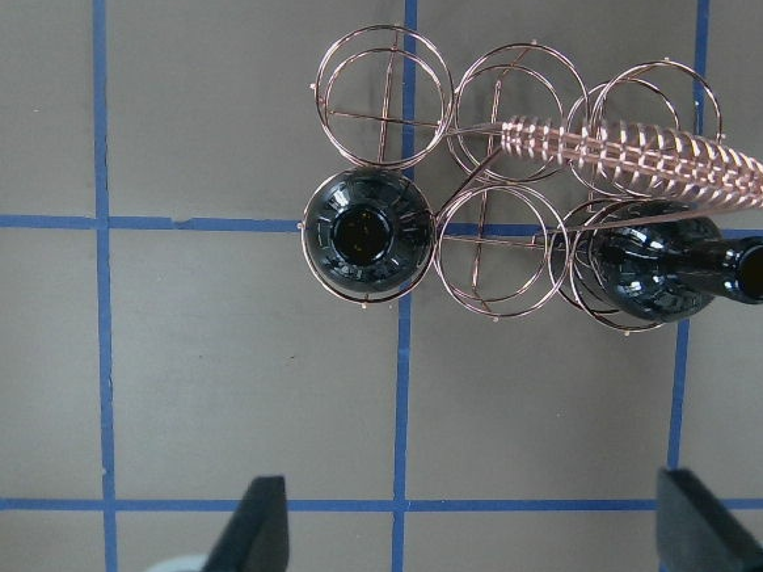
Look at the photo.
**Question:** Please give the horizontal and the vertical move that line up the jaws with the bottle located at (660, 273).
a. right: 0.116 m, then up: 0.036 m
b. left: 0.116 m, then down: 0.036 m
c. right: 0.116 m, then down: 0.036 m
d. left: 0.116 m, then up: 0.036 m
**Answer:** a.

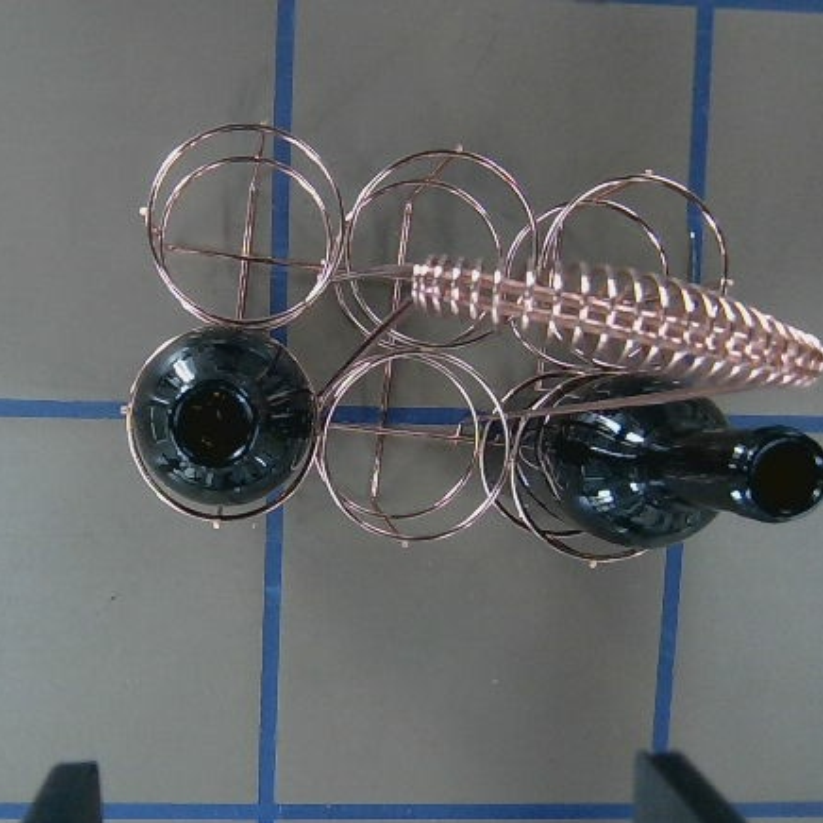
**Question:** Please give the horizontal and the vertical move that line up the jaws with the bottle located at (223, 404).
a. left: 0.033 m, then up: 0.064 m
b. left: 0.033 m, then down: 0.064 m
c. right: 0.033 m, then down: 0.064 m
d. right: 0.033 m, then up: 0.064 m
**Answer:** a.

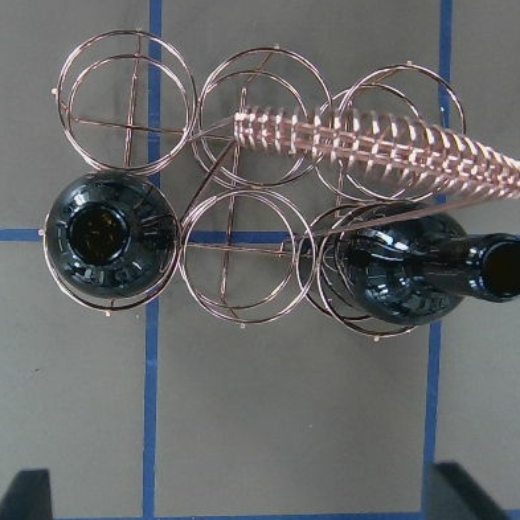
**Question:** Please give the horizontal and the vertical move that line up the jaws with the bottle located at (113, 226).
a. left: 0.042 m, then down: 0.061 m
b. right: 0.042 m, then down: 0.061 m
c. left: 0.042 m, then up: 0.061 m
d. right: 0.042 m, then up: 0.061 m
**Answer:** c.

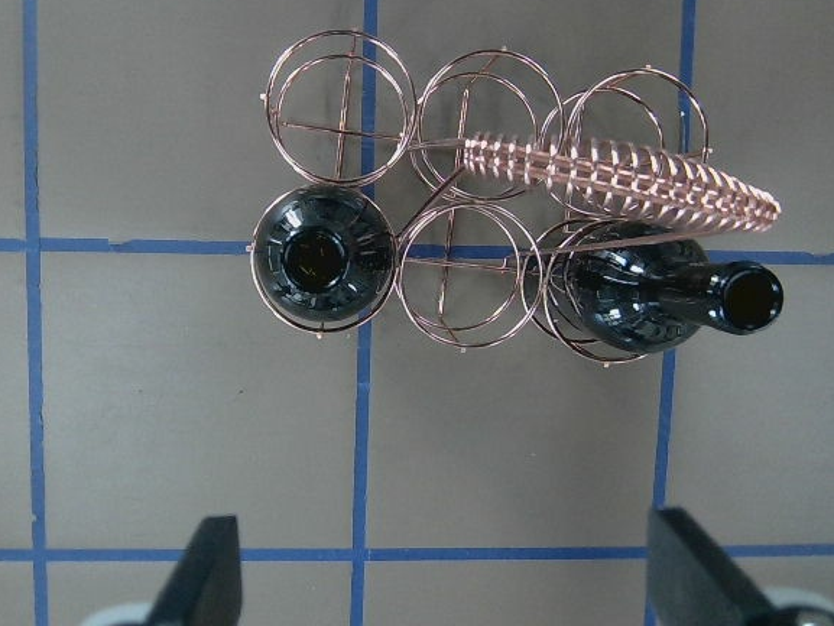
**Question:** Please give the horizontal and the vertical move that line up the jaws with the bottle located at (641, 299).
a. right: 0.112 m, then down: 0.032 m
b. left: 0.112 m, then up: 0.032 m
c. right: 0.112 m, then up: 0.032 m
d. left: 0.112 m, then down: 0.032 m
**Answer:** c.

